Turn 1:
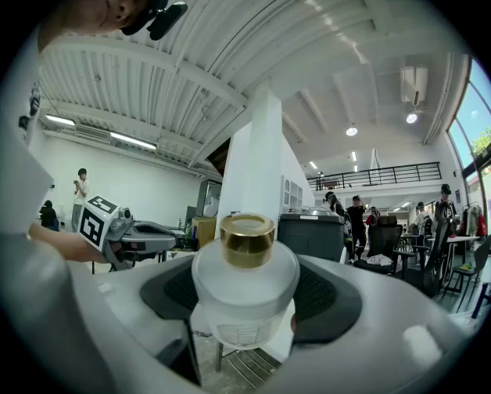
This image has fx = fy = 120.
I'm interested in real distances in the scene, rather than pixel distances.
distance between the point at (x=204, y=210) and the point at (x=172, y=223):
5.9 ft
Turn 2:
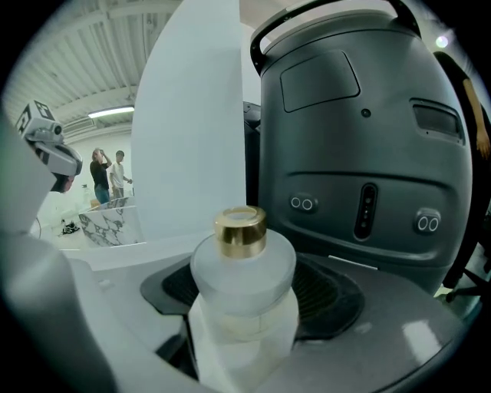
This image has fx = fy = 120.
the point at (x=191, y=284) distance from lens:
0.2 ft
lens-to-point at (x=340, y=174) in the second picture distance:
0.5 ft
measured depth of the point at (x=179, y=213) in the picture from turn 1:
10.9 ft
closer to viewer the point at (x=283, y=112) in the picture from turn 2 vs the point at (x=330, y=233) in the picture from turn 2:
the point at (x=330, y=233) in the picture from turn 2
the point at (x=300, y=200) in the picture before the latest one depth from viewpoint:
7.9 ft
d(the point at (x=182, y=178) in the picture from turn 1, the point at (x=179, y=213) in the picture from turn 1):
3.5 ft
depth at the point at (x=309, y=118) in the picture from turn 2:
0.6 ft
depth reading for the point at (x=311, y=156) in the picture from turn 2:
0.6 ft
